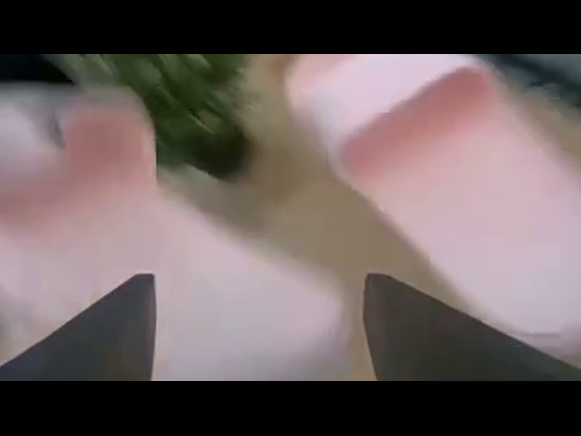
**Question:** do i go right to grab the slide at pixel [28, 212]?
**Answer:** No.

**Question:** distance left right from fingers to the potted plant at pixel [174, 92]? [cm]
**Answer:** left: 4.9

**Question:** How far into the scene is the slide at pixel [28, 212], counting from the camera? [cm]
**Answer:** 22.0

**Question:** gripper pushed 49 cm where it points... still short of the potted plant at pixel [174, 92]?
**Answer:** No.

